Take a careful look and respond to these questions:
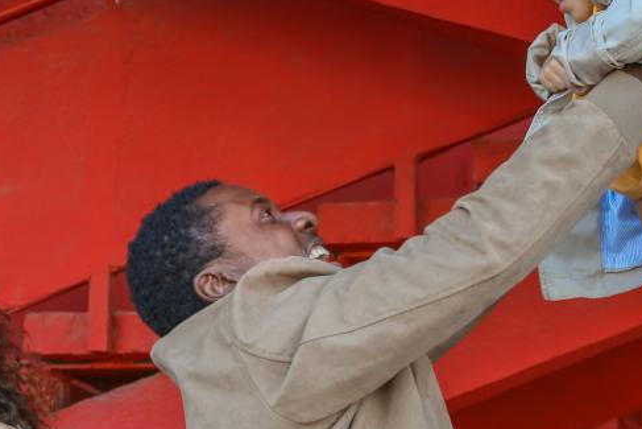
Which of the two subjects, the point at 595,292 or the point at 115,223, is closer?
the point at 595,292

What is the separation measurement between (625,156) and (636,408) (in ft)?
10.8

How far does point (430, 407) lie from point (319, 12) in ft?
8.19

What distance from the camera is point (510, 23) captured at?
4231 mm

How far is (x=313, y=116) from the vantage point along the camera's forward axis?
4.80m

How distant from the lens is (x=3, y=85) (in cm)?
479

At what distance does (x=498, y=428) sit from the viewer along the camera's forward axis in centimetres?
565

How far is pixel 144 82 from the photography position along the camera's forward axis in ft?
15.7

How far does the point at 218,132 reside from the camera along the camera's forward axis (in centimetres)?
479

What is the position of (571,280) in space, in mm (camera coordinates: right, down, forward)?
(506, 133, 3117)

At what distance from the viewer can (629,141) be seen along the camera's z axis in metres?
2.48

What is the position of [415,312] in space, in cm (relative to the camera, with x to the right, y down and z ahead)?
(15, 15, 240)

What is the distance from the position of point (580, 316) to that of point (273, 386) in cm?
228

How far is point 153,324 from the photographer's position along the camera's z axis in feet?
9.91

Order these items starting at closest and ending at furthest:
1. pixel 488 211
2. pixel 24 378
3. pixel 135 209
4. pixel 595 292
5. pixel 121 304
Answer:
pixel 488 211 → pixel 595 292 → pixel 24 378 → pixel 135 209 → pixel 121 304

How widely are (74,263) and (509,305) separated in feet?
4.36

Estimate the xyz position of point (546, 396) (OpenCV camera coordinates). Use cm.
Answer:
(82, 66, 561)

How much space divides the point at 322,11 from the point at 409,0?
0.67m

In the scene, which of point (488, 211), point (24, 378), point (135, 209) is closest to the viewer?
point (488, 211)

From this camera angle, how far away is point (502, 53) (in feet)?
15.6

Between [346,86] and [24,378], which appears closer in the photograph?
[24,378]

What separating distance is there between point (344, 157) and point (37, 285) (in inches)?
40.1
